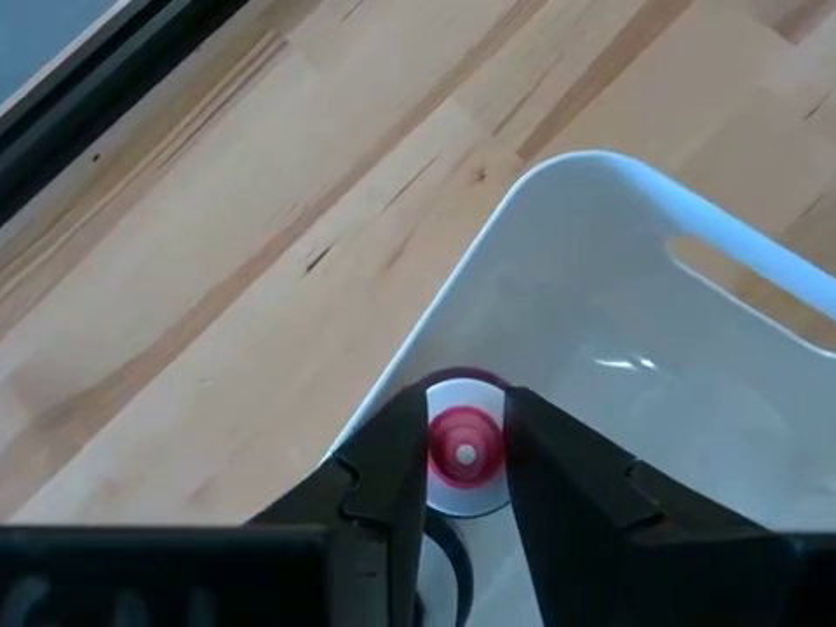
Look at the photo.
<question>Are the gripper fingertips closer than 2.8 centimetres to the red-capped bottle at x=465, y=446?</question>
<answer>yes</answer>
